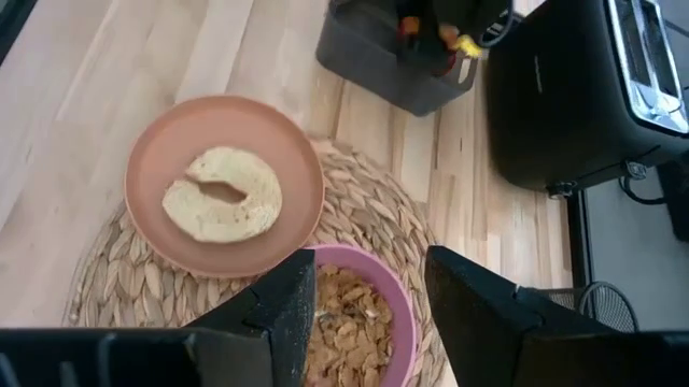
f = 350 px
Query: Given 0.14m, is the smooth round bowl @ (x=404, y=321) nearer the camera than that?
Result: No.
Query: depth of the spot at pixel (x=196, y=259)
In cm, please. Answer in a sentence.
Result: In this image, the depth of the spot at pixel (x=196, y=259) is roughly 33.0cm.
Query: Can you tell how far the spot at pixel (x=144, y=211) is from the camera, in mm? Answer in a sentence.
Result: From the lens, the spot at pixel (x=144, y=211) is about 322mm away.
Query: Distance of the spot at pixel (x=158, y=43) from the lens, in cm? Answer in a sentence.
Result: The camera sees the spot at pixel (x=158, y=43) at a depth of 38.4cm.
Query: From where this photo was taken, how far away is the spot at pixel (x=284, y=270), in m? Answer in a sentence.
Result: In camera coordinates, the spot at pixel (x=284, y=270) has a depth of 0.085m.
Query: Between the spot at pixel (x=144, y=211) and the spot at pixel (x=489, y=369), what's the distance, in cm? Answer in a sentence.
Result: As the crow flies, the spot at pixel (x=144, y=211) to the spot at pixel (x=489, y=369) is 32.9cm.
